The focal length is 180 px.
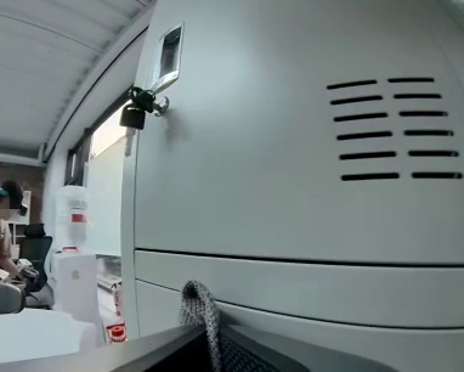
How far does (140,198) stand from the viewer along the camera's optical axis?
0.167 m

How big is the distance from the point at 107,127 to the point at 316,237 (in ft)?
9.243

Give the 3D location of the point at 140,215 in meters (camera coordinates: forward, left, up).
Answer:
(0.162, 0.088, -0.026)

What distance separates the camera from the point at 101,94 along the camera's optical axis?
1.959 meters

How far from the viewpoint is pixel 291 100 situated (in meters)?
0.111

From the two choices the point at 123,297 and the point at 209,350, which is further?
the point at 123,297

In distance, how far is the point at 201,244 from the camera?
0.120 metres

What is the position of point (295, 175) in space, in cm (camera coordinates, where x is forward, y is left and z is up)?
(10.0, -3.5, 0.6)

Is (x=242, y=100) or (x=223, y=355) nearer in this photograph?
(x=223, y=355)

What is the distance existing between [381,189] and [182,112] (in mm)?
154

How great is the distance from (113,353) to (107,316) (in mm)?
1504

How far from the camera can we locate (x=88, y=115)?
89.25 inches

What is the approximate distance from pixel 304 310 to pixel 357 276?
0.107ft

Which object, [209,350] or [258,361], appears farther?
[209,350]

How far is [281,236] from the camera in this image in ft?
0.314

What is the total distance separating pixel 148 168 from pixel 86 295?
1344 mm

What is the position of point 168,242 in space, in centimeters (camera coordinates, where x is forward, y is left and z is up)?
(13.6, 5.1, -4.4)

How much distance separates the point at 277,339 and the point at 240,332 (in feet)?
0.067

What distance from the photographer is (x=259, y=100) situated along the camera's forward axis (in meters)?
0.123

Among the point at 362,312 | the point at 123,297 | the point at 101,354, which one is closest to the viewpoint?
the point at 101,354

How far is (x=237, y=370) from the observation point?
0.201 feet

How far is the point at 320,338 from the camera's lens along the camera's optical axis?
7.0 cm

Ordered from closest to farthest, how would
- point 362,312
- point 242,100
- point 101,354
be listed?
point 101,354 < point 362,312 < point 242,100
